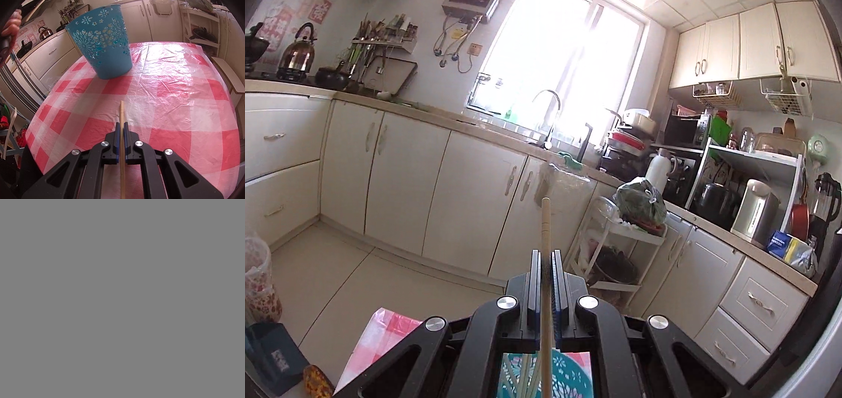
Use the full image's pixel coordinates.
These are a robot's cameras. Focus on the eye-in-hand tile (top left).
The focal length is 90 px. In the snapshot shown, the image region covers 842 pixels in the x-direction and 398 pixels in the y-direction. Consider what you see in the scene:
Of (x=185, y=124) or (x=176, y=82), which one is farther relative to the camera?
(x=176, y=82)

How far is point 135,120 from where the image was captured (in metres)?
0.131

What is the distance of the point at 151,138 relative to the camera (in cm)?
10.8

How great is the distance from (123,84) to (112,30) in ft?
0.364

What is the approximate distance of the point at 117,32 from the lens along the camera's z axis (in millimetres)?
138

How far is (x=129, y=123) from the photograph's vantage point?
0.132 metres

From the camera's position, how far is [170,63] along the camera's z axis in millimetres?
189

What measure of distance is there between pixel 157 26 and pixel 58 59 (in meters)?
1.270

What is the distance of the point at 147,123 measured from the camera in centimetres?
12.3

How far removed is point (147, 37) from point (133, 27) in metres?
0.196

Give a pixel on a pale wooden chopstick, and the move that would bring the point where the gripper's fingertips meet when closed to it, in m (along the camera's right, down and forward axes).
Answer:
[122, 113], offset (-0.001, -0.020, 0.010)

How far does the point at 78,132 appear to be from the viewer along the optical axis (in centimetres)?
14.5

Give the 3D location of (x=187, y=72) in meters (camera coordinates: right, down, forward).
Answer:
(0.135, -0.062, 0.157)

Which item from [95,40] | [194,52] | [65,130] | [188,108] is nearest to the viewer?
[188,108]

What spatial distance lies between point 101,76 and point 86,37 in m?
0.105

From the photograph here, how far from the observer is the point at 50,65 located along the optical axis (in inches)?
33.53

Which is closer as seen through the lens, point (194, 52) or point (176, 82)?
point (176, 82)

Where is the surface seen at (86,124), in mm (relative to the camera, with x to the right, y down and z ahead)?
(-63, 39, 152)
